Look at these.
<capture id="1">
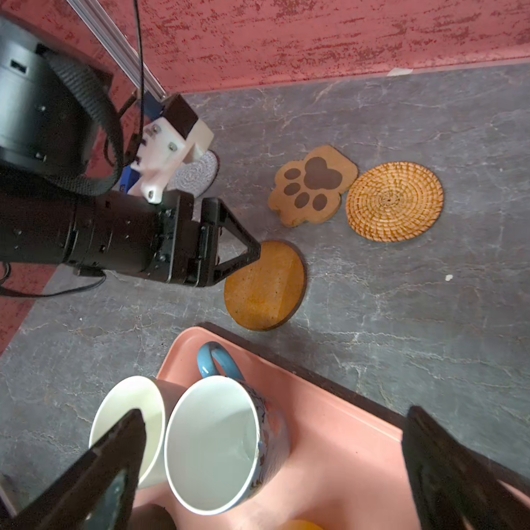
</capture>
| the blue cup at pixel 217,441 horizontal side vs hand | left |
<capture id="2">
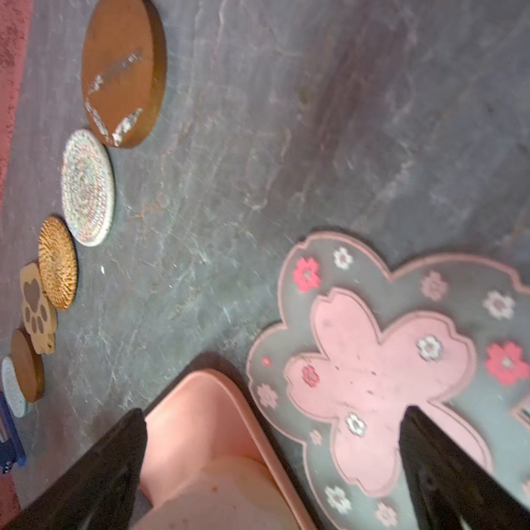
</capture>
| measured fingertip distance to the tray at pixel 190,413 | 169 mm |
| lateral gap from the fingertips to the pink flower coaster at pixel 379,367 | right: 56 mm |
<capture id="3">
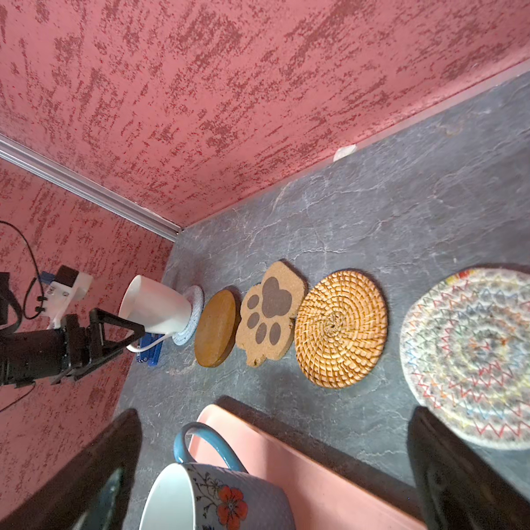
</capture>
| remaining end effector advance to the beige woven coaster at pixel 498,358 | 74 mm |
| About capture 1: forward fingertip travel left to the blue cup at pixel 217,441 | 120 mm |
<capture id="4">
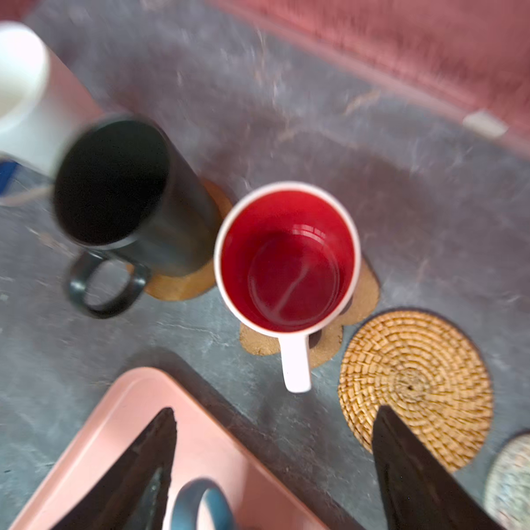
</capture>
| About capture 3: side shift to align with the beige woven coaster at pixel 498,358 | right: 143 mm |
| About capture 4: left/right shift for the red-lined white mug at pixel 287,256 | right: 18 mm |
